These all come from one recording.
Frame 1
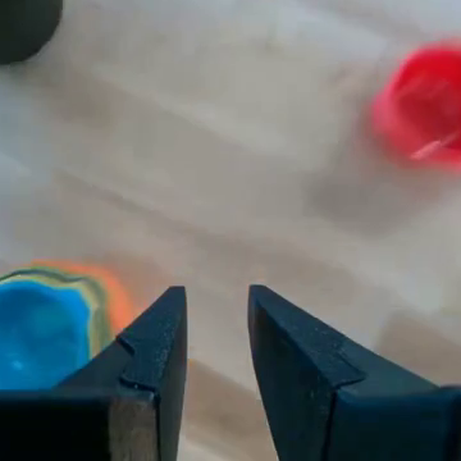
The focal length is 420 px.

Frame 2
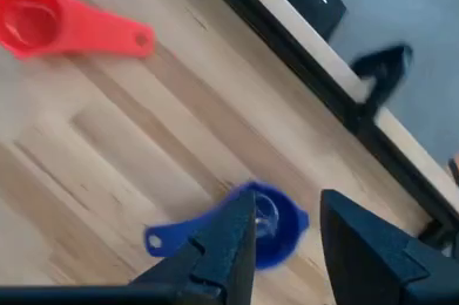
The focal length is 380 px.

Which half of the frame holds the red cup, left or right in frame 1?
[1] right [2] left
[1]
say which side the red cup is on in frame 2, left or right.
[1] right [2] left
[2]
